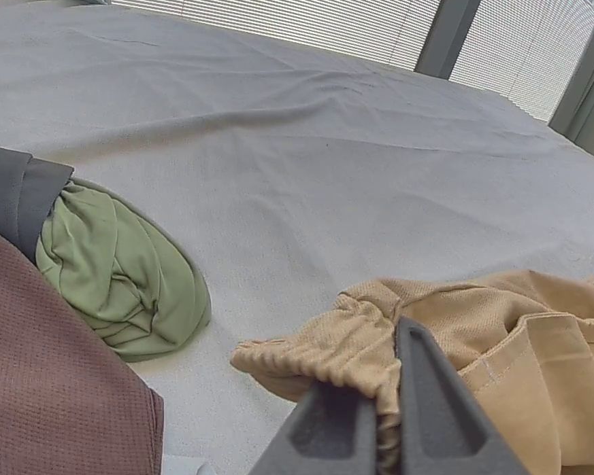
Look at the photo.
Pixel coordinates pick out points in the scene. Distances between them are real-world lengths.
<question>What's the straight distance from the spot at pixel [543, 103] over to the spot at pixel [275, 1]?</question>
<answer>It's about 158.2 centimeters.</answer>
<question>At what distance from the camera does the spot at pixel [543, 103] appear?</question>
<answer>Depth: 155.7 centimeters.</answer>
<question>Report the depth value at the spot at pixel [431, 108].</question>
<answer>Somewhere near 83.2 centimeters.</answer>
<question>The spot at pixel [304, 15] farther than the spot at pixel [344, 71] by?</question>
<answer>Approximately 16.5 centimeters.</answer>
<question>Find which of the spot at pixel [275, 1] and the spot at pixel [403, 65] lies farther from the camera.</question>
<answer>That would be the spot at pixel [403, 65].</answer>
